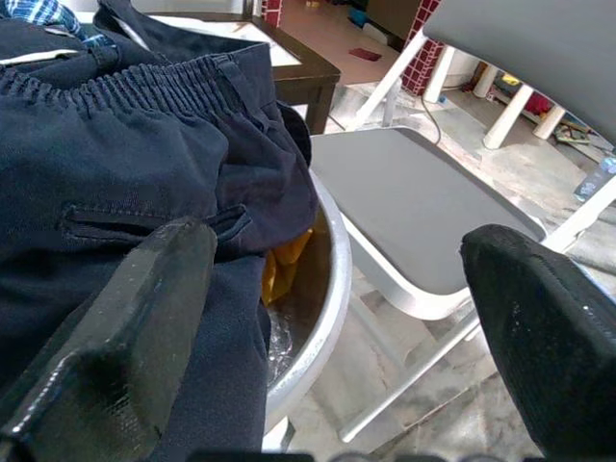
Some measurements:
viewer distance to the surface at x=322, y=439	30.1 inches
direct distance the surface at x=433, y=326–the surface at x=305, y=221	32.3 inches
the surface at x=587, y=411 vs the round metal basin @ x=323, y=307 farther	the round metal basin @ x=323, y=307
